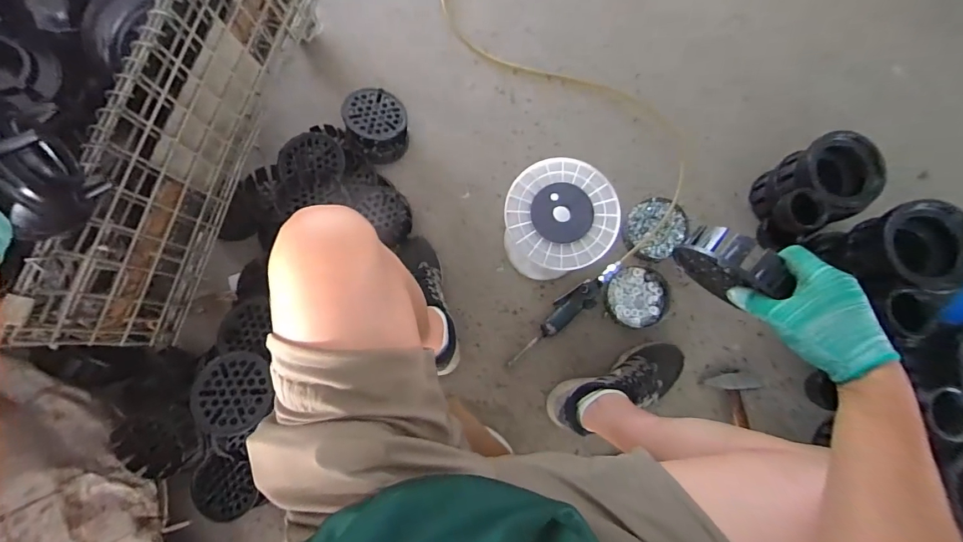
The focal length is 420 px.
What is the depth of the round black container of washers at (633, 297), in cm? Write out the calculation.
Edges: (603, 299), (670, 298)
True size parallel to the image plane ≈ 14.5 cm
Size in pixels = √((670 − 603)² + (299 − 298)²) = 67 px
Distance from the camera = focal length × true size / size in pixels = 420 × 14.5 / 67 = 90.9 cm
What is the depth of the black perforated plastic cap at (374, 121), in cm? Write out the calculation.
Edges: (375, 87), (375, 164)
True size parallel to the image plane ≈ 17.2 cm
Size in pixels = 164 − 87 = 77 px
Distance from the camera = focal length × true size / size in pixels = 420 × 17.2 / 77 = 93.8 cm
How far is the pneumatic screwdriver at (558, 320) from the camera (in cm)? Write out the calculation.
Edges: (507, 365), (621, 261)
True size parallel to the image plane ≈ 33.0 cm
Size in pixels = √((621 − 507)² + (365 − 261)²) = 154 px
Distance from the camera = focal length × true size / size in pixels = 420 × 33.0 / 154 = 90.0 cm
